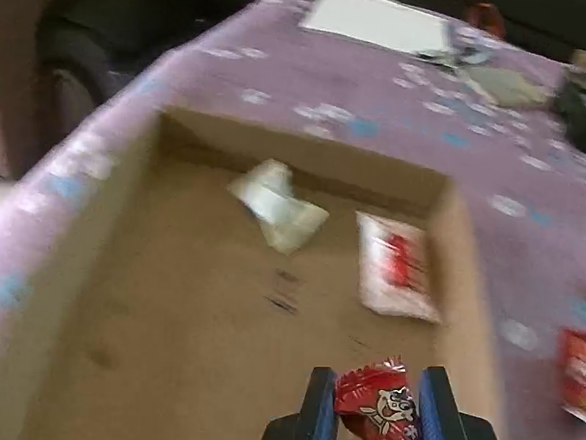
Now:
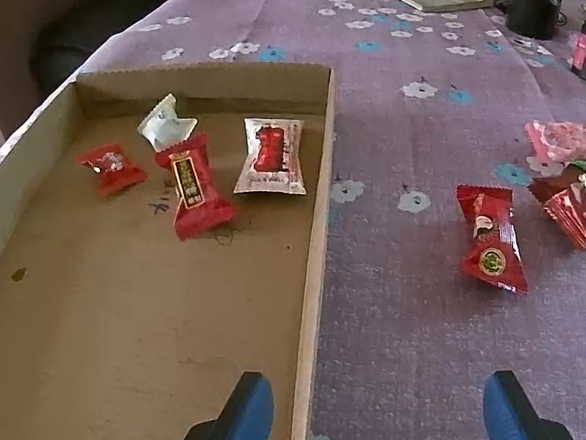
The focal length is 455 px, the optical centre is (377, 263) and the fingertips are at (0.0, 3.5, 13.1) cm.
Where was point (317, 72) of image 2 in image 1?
[432, 178]
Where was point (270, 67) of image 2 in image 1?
[385, 160]
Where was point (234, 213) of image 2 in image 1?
[361, 327]
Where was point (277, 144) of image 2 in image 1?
[406, 258]
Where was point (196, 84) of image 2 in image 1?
[305, 157]
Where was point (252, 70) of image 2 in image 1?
[368, 158]
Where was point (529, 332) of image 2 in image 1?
out of view
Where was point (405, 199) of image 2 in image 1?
[509, 329]
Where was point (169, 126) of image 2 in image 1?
[289, 206]
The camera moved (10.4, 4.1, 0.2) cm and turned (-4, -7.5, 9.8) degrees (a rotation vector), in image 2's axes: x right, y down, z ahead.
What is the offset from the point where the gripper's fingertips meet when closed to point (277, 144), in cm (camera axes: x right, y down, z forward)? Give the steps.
Same point in image 1: (406, 258)
Lens distortion: small
Corrected for the turn = (406, 258) rotated by (4, 7.5, -9.8) degrees = (463, 216)
Shift in x = 463 - 277 = 186 px
Pixels from centre = 463 - 377 = 86 px
Depth = (focal length * move right - pixels from centre * move ahead) / shift = (455 * 10.4 - 86 * 0.2) / 186 = (4732 - 17.2) / 186 = 4714.8 / 186 = 25.3 cm
Right of the camera ≈ -5.8 cm
Down from the camera ≈ -6.9 cm
From the fingertips = (right, down, depth) - fingertips = (-5.8, -6.9, 25.3) - (0.0, 3.5, 13.1) = (-5.8, -10.4, 12.2) cm
Would the fingertips close on that exact spot? no
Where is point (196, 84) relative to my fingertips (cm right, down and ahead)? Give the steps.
Same point in image 1: (305, 157)
Lens distortion: too large to triangulate
Depth by eye ≈ 27.7 cm
Right of the camera ≈ -12.4 cm
Down from the camera ≈ -12.2 cm
From the fingertips = (right, down, depth) - fingertips = (-12.4, -12.2, 27.7) - (0.0, 3.5, 13.1) = (-12.4, -15.7, 14.6) cm
Would the fingertips close on that exact spot? no
